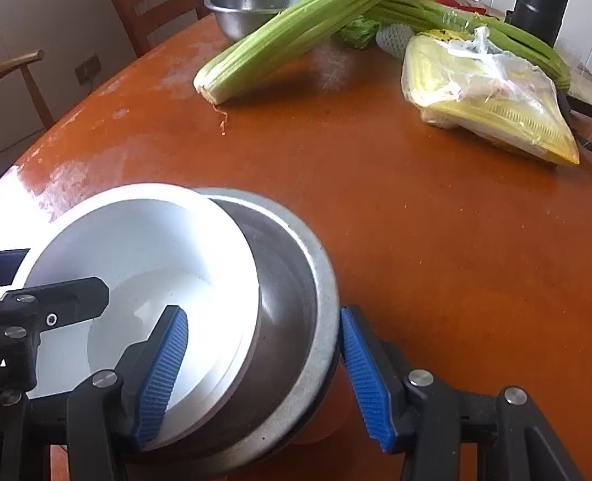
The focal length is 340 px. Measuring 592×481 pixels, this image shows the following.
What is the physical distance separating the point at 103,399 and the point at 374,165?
0.26m

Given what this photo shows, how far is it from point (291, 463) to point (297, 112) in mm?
295

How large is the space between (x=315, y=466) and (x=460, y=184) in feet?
0.82

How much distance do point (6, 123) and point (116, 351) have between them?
1.00m

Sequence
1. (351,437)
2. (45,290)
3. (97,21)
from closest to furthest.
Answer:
(45,290) → (351,437) → (97,21)

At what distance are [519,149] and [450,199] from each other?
0.13 m

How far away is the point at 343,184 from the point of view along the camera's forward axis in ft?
0.87

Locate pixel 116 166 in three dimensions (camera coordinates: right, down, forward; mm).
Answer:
(-162, -67, 270)

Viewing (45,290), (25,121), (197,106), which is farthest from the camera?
(25,121)

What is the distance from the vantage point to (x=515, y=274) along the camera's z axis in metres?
0.23

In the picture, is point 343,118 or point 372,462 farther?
point 343,118

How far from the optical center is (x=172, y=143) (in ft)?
0.94

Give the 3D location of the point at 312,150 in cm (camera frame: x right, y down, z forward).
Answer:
(1.5, -7.8, 28.7)

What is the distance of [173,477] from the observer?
0.273 ft

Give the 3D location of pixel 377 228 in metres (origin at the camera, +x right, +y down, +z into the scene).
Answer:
(0.060, -0.008, 0.244)

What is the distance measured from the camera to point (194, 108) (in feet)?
1.05

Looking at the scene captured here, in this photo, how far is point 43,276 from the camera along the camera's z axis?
0.12 metres

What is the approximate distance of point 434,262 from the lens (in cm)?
22.9

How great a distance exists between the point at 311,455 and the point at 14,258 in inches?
7.41

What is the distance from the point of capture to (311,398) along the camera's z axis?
0.10m

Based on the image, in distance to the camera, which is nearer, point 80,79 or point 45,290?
point 45,290

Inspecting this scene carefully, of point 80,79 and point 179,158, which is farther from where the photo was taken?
point 80,79

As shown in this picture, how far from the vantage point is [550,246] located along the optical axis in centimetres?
24.2
